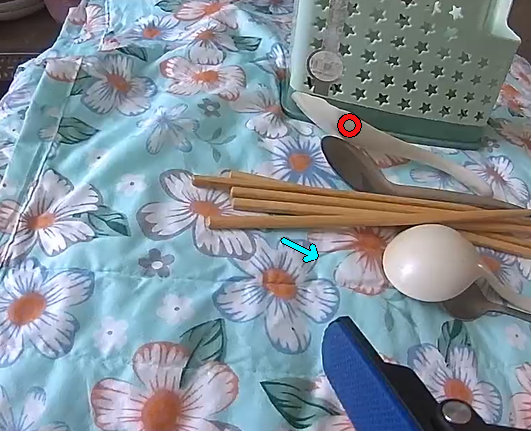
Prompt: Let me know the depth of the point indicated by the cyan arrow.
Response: 0.248 m.

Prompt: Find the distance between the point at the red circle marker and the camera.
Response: 0.297 m.

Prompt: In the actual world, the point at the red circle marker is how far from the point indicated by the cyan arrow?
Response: 0.104 m.

